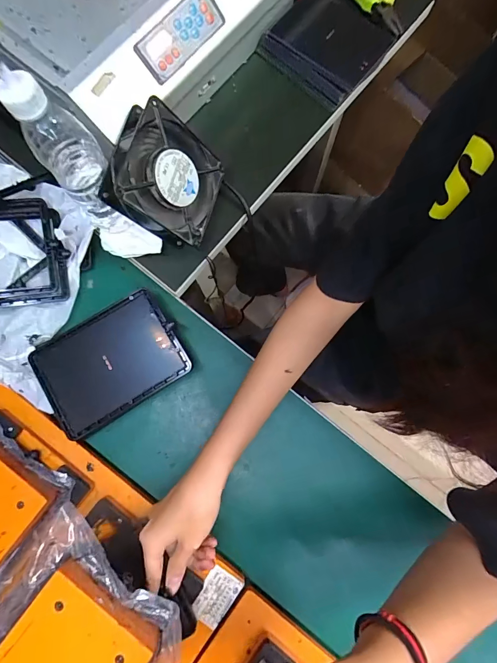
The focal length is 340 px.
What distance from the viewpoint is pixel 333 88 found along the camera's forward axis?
45.6cm

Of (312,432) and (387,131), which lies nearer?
(312,432)

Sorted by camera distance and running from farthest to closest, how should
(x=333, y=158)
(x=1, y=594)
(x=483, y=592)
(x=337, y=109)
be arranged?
(x=333, y=158), (x=337, y=109), (x=1, y=594), (x=483, y=592)

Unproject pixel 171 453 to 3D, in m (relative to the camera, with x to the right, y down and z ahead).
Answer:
(-0.093, 0.147, 0.416)

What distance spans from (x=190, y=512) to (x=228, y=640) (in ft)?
0.563

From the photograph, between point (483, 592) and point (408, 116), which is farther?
point (408, 116)

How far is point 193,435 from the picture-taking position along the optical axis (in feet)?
1.375

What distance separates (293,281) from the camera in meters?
1.152

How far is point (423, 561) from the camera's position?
1.041ft

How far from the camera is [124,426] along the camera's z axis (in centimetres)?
42.3

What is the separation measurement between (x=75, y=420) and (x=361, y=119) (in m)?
0.899

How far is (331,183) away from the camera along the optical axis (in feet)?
3.012

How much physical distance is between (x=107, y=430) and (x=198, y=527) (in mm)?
171

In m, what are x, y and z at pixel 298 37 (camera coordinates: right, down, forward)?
(0.074, -0.433, 0.492)

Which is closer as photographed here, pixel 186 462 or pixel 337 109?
pixel 186 462

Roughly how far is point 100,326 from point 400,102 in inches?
35.97

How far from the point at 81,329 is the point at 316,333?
0.921 ft

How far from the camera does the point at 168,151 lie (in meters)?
0.372

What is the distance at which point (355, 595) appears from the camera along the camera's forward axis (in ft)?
1.283

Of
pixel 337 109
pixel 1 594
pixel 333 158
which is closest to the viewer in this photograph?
pixel 1 594

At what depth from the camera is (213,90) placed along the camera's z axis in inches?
18.45

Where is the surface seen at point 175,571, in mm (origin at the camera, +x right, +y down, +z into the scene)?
(-73, 240, 345)

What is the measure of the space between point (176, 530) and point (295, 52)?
632mm
